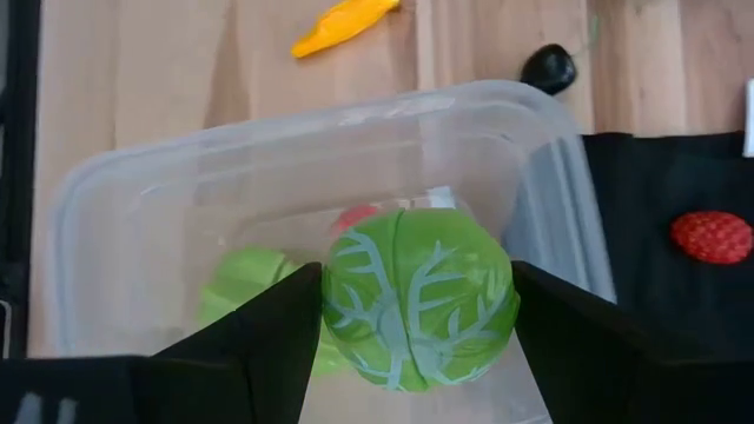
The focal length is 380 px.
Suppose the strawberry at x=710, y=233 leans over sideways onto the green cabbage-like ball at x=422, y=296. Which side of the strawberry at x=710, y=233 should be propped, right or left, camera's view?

left

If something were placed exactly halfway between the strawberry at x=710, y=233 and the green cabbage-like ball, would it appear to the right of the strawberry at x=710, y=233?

no

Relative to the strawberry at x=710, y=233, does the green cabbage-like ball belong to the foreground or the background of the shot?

the foreground

